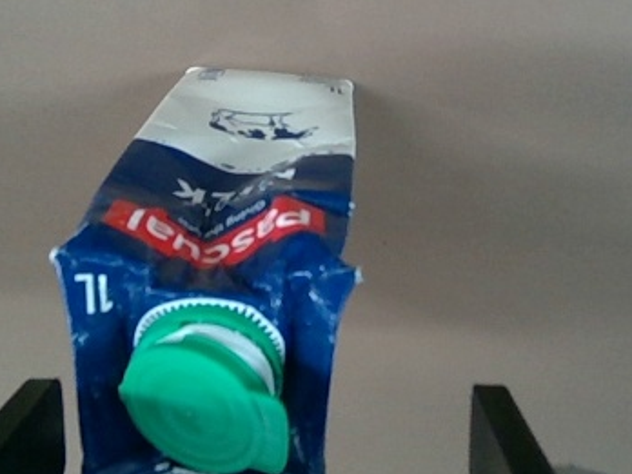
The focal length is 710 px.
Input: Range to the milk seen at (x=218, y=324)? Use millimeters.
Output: ~141 millimetres.
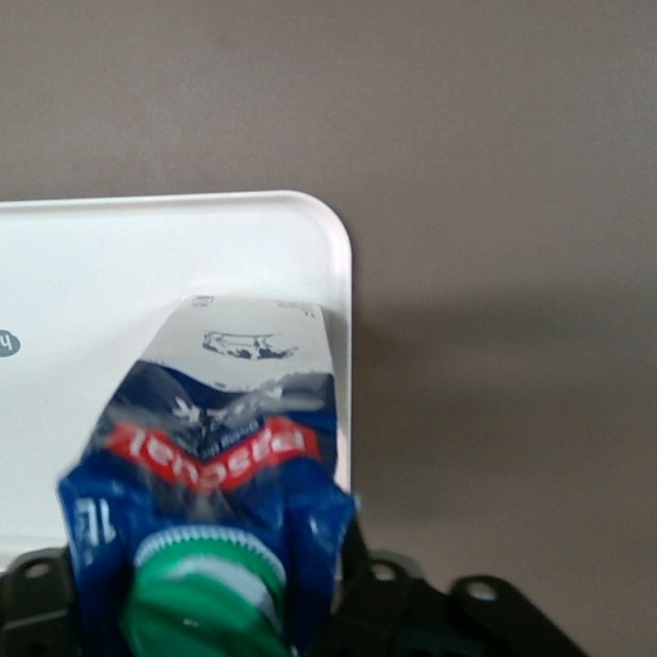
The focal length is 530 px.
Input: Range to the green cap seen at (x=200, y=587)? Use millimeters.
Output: ~94 millimetres.
